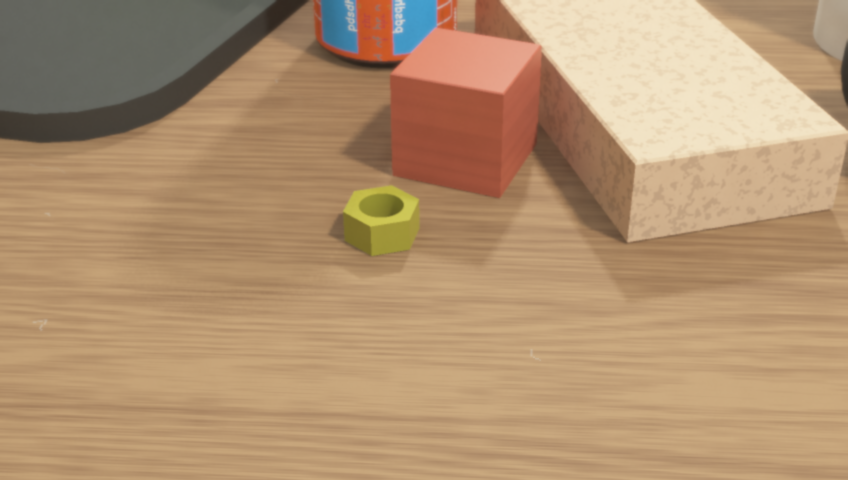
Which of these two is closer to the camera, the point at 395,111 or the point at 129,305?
the point at 129,305

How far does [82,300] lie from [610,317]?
0.140m

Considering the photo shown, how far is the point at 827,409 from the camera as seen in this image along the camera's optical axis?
282mm

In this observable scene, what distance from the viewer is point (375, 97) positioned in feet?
1.361

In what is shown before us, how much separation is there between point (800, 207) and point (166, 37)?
23.9cm

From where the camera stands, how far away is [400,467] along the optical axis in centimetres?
26.7

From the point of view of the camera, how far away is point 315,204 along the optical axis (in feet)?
1.173

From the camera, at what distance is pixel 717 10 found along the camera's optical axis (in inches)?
18.69

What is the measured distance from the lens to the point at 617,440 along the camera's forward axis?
0.273m

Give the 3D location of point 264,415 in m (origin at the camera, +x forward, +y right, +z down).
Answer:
(0.281, -0.037, 0.041)

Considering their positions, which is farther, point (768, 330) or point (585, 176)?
point (585, 176)

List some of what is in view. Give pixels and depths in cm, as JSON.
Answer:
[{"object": "nut", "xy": [381, 220], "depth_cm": 33.1}]

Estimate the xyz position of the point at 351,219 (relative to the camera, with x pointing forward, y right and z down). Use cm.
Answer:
(33.4, -2.0, -0.6)

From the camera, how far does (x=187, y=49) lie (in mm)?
441

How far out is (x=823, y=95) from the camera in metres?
0.414

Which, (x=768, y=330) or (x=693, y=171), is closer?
(x=768, y=330)

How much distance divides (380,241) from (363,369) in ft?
0.162

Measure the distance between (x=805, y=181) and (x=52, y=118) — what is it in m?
0.234
